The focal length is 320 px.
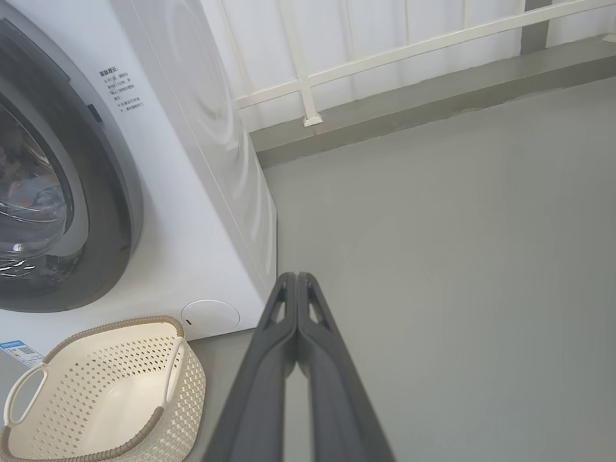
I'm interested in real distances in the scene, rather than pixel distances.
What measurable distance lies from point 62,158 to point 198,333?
1.349 feet

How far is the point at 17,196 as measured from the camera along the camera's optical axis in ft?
1.67

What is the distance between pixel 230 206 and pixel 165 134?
0.550ft

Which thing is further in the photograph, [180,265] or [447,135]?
[447,135]

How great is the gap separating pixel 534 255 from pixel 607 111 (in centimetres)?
72.9

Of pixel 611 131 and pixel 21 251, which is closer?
pixel 21 251

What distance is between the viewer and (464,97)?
3.982 ft

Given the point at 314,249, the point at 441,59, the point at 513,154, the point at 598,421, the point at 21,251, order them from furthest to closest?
the point at 441,59 > the point at 513,154 > the point at 314,249 > the point at 21,251 > the point at 598,421

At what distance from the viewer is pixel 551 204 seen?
0.74m

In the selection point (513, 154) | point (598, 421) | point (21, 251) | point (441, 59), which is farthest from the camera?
point (441, 59)

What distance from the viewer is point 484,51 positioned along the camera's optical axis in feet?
4.41

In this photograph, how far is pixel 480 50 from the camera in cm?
134.0

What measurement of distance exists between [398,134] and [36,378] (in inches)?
50.83

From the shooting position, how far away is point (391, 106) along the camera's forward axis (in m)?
1.28

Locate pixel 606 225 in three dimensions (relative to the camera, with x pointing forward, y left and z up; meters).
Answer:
(0.653, -0.596, 0.011)

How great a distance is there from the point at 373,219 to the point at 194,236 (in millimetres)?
522

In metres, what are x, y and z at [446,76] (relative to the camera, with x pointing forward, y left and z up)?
(1.380, -0.568, 0.637)

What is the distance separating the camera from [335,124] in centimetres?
129.3

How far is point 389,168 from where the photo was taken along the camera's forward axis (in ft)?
3.50

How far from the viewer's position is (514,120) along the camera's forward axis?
1.11m

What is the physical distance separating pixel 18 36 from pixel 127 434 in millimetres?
628

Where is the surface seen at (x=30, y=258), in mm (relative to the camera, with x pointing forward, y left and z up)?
(479, 460, -45)

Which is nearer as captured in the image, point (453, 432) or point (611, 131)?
point (453, 432)
